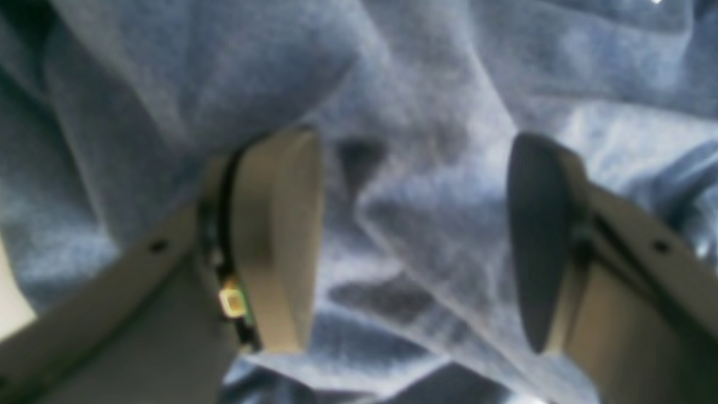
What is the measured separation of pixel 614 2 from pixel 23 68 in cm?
22.4

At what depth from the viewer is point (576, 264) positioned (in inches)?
3.28

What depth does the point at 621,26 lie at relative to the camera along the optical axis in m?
0.197

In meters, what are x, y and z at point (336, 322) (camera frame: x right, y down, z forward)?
(-0.005, 0.032, 0.138)

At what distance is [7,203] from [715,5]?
28.6 centimetres

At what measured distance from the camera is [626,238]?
0.077 meters

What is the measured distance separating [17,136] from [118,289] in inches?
5.71

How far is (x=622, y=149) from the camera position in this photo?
177 millimetres

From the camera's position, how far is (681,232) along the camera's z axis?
0.614 ft

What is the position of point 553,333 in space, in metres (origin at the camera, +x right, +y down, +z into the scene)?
(0.035, 0.024, 0.090)

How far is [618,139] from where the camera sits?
17.3 centimetres

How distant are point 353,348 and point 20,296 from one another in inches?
5.53

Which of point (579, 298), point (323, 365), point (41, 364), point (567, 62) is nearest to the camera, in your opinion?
point (41, 364)

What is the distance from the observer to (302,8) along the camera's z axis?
0.120 metres

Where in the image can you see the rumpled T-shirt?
(467, 102)

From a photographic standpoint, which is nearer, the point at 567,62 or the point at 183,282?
the point at 183,282

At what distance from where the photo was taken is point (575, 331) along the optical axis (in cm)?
8.9

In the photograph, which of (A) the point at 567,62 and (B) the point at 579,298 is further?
(A) the point at 567,62
